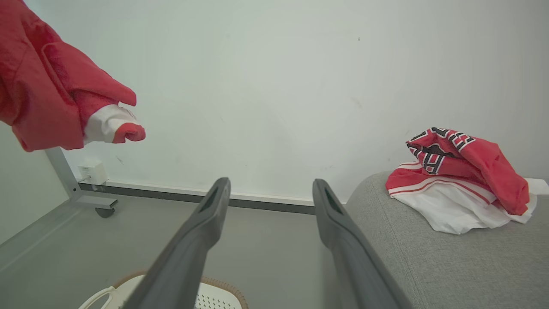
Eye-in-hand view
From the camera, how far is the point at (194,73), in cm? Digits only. 64.5
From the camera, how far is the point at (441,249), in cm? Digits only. 25.4
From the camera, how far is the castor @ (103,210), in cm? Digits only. 79.9
